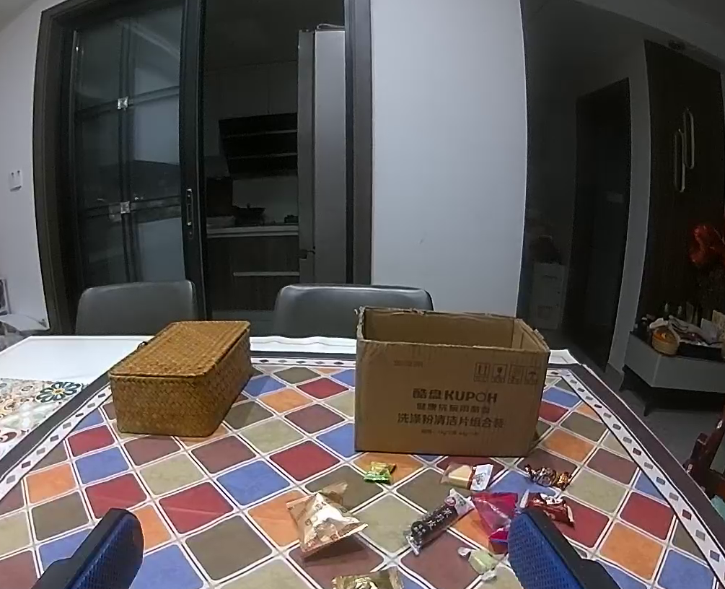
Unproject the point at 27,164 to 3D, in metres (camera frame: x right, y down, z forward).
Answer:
(-1.562, -0.730, 1.632)

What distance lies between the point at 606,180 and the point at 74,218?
3.44 metres

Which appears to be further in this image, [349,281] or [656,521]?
[349,281]

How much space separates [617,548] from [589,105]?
143.64 inches

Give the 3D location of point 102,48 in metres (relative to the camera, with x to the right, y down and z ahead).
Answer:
(-1.158, -1.248, 1.613)

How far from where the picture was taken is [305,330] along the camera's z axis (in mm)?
1004

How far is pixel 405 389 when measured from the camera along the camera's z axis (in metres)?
0.50

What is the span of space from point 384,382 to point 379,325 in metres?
0.14

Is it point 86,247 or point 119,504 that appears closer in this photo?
point 119,504

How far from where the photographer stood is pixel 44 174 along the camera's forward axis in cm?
164.7

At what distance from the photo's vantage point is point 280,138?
12.122 feet

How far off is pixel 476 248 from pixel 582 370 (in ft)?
2.92

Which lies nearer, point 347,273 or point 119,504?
point 119,504

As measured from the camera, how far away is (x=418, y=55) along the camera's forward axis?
1521mm

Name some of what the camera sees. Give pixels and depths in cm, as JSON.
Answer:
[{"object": "green candy", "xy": [378, 473], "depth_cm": 47.0}, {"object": "black stick wrapper", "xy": [436, 524], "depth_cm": 38.0}, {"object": "woven basket", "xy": [179, 380], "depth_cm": 53.1}, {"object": "patterned mat", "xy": [6, 412], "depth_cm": 57.7}, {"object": "orange-gold bag", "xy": [325, 517], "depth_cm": 36.5}, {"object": "gold wrapper", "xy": [368, 585], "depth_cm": 30.7}]

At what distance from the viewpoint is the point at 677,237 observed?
7.443ft

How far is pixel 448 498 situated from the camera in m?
0.41

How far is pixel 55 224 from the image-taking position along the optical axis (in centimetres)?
175.7
